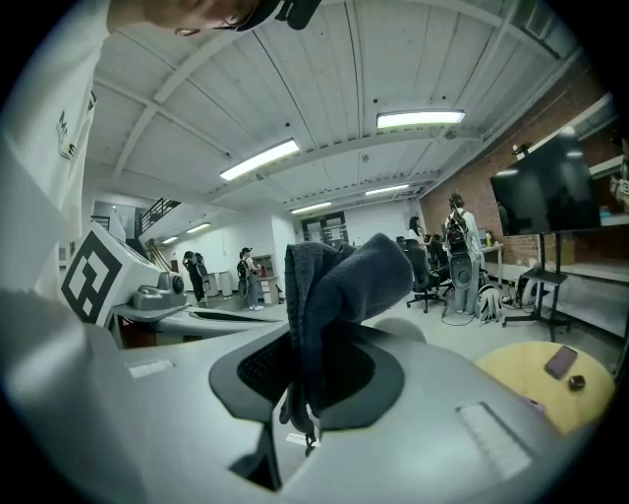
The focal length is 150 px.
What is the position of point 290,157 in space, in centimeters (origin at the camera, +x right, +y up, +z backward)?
(-36.9, 151.9, -228.9)

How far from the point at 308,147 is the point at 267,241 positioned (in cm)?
251.2

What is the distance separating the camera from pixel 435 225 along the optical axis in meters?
3.818

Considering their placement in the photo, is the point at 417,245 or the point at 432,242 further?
the point at 432,242

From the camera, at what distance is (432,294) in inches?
77.28

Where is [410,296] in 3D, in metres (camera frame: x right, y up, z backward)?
(1.847, -0.926, -2.430)

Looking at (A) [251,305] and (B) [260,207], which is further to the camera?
(B) [260,207]

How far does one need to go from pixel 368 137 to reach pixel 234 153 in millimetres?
2079

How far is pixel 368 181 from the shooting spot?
12.324 ft

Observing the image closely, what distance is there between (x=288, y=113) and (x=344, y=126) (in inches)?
32.04

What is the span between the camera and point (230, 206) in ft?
11.916

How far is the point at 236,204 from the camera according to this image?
3.785m

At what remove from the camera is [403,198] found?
4.256 m

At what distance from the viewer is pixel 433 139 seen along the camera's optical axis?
5.435ft

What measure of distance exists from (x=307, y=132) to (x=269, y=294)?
3.370 metres

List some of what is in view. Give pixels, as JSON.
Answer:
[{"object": "cloth", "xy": [334, 286]}]

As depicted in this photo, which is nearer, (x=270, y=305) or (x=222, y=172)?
(x=222, y=172)

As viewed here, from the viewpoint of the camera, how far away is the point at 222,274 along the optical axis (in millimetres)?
3902
